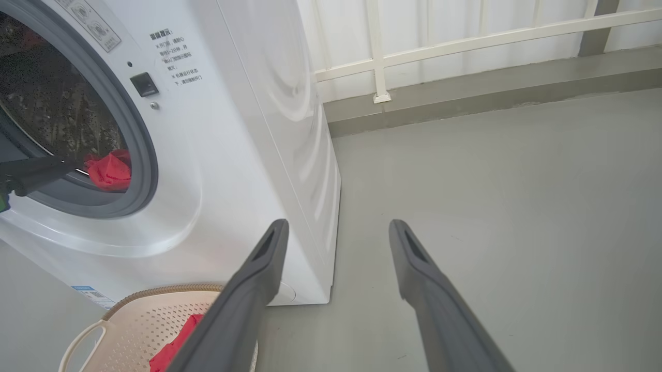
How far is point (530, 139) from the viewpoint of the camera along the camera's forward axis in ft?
2.611

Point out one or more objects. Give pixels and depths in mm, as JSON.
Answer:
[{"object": "white railing", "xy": [467, 47], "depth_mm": 995}]

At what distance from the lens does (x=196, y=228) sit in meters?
0.382

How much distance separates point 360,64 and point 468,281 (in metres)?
0.941

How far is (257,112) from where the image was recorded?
0.973 ft

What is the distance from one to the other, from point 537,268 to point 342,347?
0.414 metres

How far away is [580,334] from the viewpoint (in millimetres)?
390

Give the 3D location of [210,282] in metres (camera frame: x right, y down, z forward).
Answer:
(-0.227, 0.148, 0.488)

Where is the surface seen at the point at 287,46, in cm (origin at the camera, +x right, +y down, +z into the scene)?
(-7.2, -28.1, 44.3)

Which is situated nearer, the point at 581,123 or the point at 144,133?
the point at 144,133

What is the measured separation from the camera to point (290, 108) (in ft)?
1.386

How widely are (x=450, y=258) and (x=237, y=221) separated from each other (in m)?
0.452

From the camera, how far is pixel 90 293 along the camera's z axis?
57.6cm

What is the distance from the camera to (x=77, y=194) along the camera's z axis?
422 mm

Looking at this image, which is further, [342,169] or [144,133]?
[342,169]

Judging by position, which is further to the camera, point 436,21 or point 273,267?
point 436,21

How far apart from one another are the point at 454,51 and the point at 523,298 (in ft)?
3.245

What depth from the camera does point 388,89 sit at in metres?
1.227
